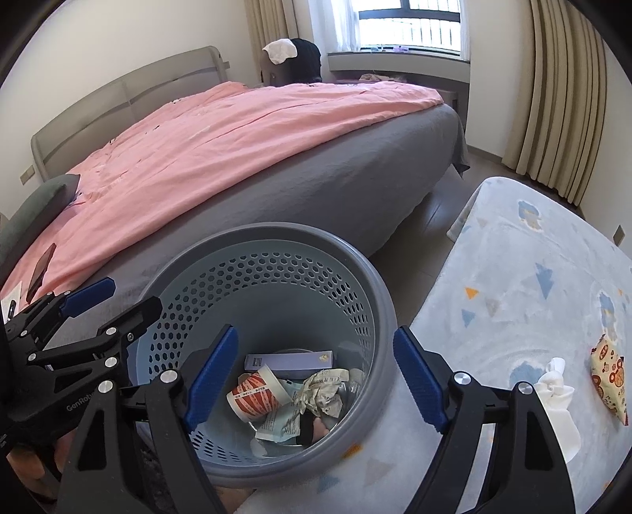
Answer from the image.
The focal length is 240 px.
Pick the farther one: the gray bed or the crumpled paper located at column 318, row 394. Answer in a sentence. Of the gray bed and the crumpled paper located at column 318, row 394, the one sitting further away is the gray bed.
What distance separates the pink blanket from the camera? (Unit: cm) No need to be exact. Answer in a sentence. The photo places the pink blanket at a depth of 35 centimeters.
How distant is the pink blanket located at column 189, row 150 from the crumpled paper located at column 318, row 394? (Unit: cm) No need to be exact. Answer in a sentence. The vector from the crumpled paper located at column 318, row 394 to the pink blanket located at column 189, row 150 has a length of 45 centimeters.
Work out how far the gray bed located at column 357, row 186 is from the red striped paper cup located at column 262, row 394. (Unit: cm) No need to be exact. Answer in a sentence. distance from the gray bed located at column 357, row 186 to the red striped paper cup located at column 262, row 394 is roughly 38 centimeters
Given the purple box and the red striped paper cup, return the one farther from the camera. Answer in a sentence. Out of the purple box and the red striped paper cup, the one further from the camera is the purple box.
